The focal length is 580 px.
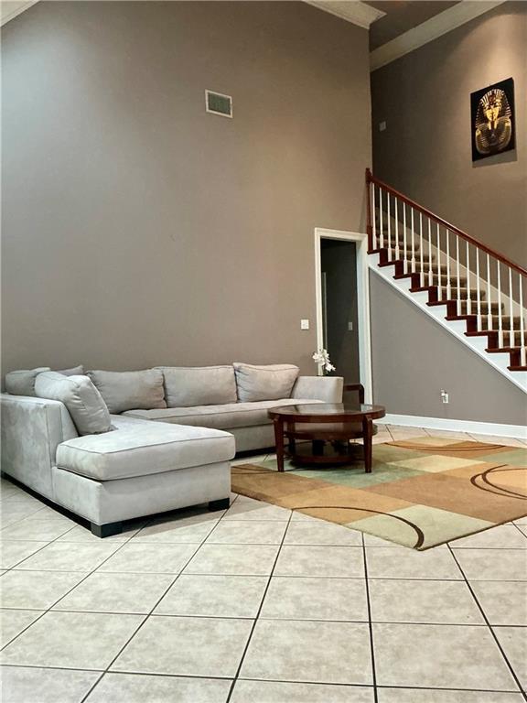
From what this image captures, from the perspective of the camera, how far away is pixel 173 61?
5.89 m

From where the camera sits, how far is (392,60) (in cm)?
864

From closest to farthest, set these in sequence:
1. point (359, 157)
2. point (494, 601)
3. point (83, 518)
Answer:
point (494, 601)
point (83, 518)
point (359, 157)

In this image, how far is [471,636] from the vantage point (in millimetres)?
1856

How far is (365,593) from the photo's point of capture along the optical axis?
2.21m

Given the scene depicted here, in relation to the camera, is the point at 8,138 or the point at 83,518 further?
the point at 8,138

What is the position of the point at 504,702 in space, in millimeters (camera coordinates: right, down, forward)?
(628, 915, 1509)

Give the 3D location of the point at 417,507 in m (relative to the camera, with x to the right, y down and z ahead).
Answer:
(0.89, 0.90, 3.34)

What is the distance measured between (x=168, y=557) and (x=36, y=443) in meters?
1.41

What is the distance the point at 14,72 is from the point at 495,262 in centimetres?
572

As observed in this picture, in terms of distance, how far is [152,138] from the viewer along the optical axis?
5.72m

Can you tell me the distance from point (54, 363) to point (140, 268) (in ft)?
4.06

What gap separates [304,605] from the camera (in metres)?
2.12

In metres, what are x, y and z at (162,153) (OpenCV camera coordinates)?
(-1.01, -1.98, 5.79)

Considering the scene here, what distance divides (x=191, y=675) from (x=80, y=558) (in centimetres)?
120

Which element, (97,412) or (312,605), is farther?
(97,412)

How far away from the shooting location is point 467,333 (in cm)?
626

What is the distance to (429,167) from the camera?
812 centimetres

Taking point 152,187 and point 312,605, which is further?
point 152,187

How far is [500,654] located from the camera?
1742 millimetres

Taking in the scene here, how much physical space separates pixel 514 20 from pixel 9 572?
781cm

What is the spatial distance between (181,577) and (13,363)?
3035mm

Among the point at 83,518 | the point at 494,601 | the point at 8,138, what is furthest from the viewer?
the point at 8,138
